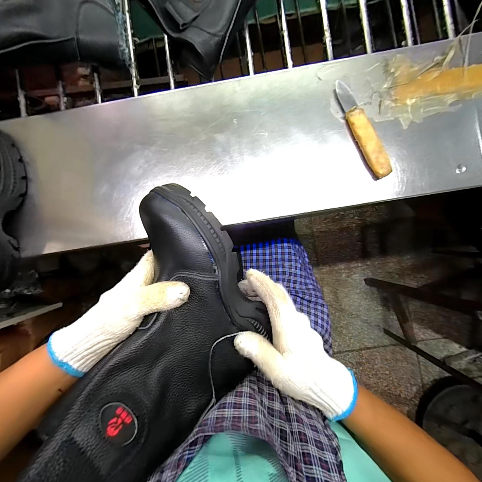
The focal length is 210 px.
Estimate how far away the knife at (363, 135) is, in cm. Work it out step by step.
Edge pixels: (336, 80), (386, 176)
Real size across the line of sight ≈ 16.6 cm
Size in the image = √((386 − 336)² + (176 − 80)²) = 108 px
Distance = focal length × real size ÷ size in the image = 210 × 16.6 ÷ 108 = 32.3 cm
